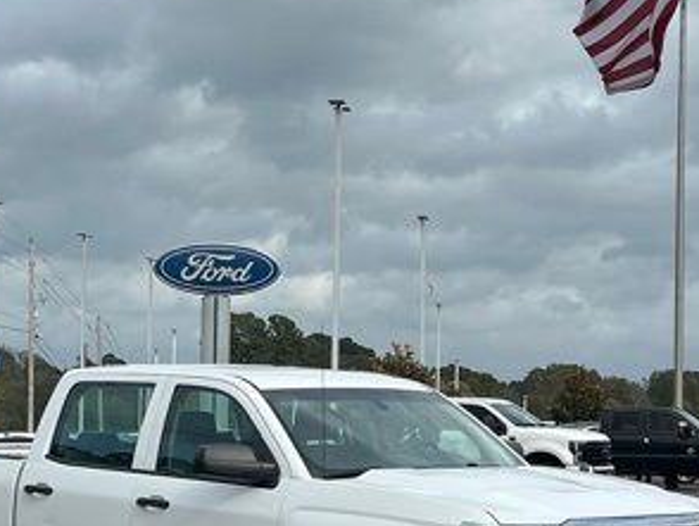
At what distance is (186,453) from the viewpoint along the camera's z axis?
9870 millimetres

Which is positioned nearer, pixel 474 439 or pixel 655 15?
pixel 474 439

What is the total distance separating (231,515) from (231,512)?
12 millimetres

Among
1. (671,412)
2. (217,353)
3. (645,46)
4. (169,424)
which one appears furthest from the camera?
(671,412)

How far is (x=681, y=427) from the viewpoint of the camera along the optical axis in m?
40.2

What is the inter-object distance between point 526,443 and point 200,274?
15442 mm

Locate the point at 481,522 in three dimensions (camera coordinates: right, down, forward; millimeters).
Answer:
(607, 1194, 8328)

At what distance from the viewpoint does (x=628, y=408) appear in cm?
4150

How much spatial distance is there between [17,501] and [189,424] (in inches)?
53.5

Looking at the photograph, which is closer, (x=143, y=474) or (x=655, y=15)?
(x=143, y=474)

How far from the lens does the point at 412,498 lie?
8.64 meters

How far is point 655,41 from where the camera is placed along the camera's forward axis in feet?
108

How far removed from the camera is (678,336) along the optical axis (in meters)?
42.3

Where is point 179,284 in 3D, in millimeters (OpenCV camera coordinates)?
(-2198, 277, 23286)

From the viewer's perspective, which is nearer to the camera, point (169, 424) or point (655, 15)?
point (169, 424)

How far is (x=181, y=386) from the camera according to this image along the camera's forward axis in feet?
33.1

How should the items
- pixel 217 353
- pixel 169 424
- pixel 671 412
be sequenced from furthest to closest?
pixel 671 412 → pixel 217 353 → pixel 169 424

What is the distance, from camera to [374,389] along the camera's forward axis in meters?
10.1

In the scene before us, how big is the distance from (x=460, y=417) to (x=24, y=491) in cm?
259

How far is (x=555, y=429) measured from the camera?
125 ft

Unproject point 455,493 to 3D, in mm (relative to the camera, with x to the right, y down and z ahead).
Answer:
(501, 1094, 8568)

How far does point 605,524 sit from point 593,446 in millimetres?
29443

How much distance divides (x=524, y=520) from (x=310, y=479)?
4.27 ft
